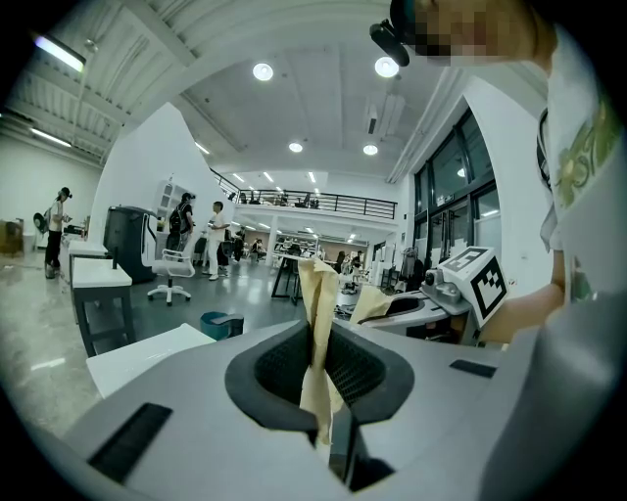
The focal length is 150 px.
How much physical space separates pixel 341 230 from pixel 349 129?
171.31 inches

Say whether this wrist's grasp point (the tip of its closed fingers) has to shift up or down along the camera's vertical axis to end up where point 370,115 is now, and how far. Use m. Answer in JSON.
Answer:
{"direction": "up", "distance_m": 3.879}

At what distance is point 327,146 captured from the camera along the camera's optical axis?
5.764m

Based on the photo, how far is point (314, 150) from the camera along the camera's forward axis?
6.081 metres

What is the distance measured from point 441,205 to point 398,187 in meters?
3.473

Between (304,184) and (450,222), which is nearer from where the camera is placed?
(450,222)

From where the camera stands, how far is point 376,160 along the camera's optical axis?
574.6cm

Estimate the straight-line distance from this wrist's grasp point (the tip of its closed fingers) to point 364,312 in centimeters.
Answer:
9.1

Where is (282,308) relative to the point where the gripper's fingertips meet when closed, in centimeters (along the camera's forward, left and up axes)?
(208.2, 49.8, -87.5)

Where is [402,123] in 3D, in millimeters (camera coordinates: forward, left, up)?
(3632, -2946, 4221)

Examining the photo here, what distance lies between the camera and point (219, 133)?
527.3 centimetres

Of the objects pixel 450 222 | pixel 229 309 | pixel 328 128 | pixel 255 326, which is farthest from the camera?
pixel 328 128

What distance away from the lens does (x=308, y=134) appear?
5.306m

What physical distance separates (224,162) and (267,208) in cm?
479.8

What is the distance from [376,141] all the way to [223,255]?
687.0 centimetres

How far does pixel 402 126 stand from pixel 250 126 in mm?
6028

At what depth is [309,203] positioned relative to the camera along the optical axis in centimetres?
701.3

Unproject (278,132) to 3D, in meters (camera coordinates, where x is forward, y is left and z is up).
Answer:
(5.363, 1.533, 5.082)

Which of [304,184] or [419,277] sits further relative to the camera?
[304,184]

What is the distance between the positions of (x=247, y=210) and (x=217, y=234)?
13.631 ft

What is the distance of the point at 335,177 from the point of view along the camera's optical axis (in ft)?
22.653

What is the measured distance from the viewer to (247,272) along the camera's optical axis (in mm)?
4439

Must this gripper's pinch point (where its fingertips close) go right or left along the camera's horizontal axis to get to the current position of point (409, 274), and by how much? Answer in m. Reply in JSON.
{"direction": "right", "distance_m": 3.076}

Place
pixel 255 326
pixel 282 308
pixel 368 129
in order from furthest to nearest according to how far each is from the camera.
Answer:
1. pixel 368 129
2. pixel 282 308
3. pixel 255 326

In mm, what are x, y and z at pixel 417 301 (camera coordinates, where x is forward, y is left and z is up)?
(181, -149, -76)

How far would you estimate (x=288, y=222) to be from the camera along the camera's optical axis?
7.102 m

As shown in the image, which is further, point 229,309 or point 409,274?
point 409,274
